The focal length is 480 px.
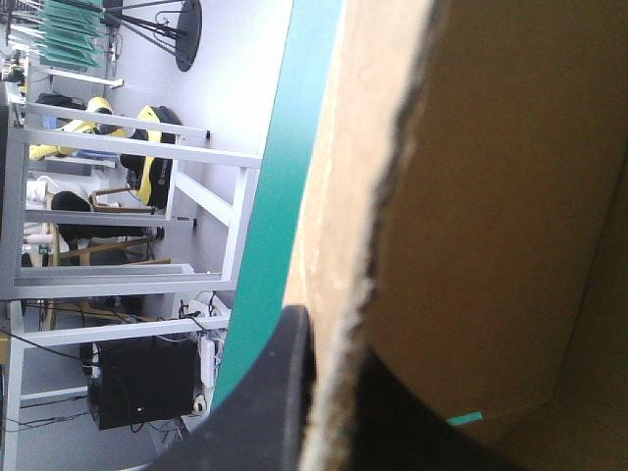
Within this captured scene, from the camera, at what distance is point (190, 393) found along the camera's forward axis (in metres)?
2.437

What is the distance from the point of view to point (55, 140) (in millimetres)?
1399

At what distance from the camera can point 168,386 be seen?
239.7cm

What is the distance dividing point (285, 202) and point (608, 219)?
0.306 m

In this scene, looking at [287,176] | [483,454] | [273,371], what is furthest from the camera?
[287,176]

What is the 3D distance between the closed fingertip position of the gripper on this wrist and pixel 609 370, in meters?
0.175

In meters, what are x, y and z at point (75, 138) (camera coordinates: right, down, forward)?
(-0.689, -0.213, 1.435)

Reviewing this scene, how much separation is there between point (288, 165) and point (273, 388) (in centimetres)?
41.6

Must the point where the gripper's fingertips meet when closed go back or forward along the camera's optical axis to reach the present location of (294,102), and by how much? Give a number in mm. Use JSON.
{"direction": "forward", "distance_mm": 368}

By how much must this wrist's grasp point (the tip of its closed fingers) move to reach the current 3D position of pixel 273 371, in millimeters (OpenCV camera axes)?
(-8, -3, -35)

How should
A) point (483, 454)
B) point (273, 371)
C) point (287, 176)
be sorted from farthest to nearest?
point (287, 176)
point (273, 371)
point (483, 454)

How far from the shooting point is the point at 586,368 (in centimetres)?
23.2

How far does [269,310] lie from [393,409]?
433 mm

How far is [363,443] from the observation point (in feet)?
0.208

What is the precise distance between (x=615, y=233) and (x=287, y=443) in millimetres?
219

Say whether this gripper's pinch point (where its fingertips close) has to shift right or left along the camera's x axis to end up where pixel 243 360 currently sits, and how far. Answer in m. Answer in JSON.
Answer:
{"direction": "left", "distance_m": 0.075}

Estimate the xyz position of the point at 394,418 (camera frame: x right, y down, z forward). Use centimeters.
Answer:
(1.2, 3.0, 7.0)

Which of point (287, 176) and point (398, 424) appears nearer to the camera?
point (398, 424)

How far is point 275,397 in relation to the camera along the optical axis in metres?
0.077

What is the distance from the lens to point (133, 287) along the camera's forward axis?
1698mm

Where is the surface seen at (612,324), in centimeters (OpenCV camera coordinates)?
(13.9, 5.2, 22.5)

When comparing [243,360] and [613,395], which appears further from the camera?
[243,360]

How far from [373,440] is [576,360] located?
215 mm

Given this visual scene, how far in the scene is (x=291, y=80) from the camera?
19.56 inches

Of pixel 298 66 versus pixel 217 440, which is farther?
pixel 298 66

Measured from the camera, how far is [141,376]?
7.698 ft

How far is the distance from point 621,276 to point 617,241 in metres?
0.016
